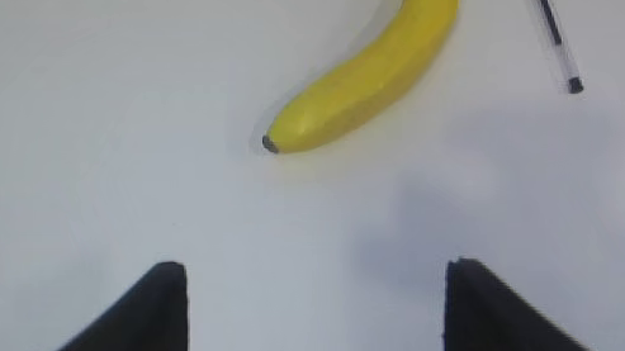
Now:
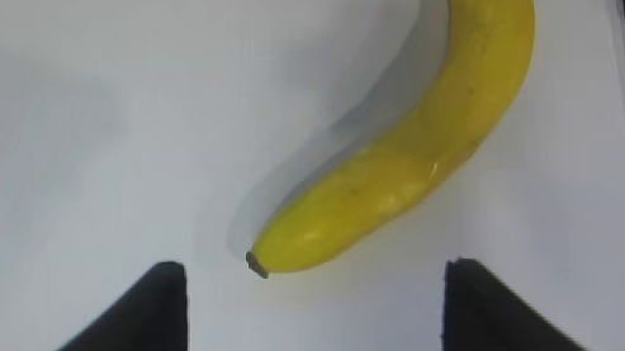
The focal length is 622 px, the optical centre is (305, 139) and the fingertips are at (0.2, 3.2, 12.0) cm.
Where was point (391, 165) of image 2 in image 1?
[367, 71]
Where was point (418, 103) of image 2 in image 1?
[380, 32]
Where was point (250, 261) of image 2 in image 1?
[265, 142]
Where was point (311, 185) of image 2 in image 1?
[307, 89]
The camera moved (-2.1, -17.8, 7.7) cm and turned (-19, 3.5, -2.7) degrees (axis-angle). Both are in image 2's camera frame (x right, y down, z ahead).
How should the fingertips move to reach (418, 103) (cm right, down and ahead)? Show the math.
Same point in image 1: (380, 32)
Lens distortion: small
Without the rotation = (380, 32) rotated by (19, -3.5, 2.7) degrees = (359, -197)
Shift in y = -197 - 103 = -300 px
Pixels from centre = -197 - 139 = -336 px
Depth = (focal length * move down - pixels from centre * move ahead) / shift = (622 * (-17.8) - (-336) * 7.7) / (-300) = (-11071.6 - (-2587.2)) / (-300) = -8484.4 / (-300) = 28.3 cm
Right of the camera = (x - centre x) * depth / focal length = (418 - 305) * 28.3 / 622 = 5.1 cm
Down from the camera = (y - centre y) * depth / focal length = (103 - 139) * 28.3 / 622 = -1.6 cm
Offset = (right, down, depth) - fingertips = (5.1, -1.6, 28.3) - (0.2, 3.2, 12.0) = (4.9, -4.8, 16.3) cm
Between the fingers? no
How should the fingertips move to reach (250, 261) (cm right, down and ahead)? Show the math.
Same point in image 1: (265, 142)
Lens distortion: small
Without the rotation = (265, 142) rotated by (19, -3.5, 2.7) degrees = (228, -75)
Shift in y = -75 - 261 = -336 px
Pixels from centre = -75 - 139 = -214 px
Depth = (focal length * move down - pixels from centre * move ahead) / shift = (622 * (-17.8) - (-214) * 7.7) / (-336) = (-11071.6 - (-1647.8)) / (-336) = -9423.8 / (-336) = 28.0 cm
Right of the camera = (x - centre x) * depth / focal length = (250 - 305) * 28.0 / 622 = -2.5 cm
Down from the camera = (y - centre y) * depth / focal length = (261 - 139) * 28.0 / 622 = 5.5 cm
Offset = (right, down, depth) - fingertips = (-2.5, 5.5, 28.0) - (0.2, 3.2, 12.0) = (-2.7, 2.3, 16.0) cm
Between the fingers? no
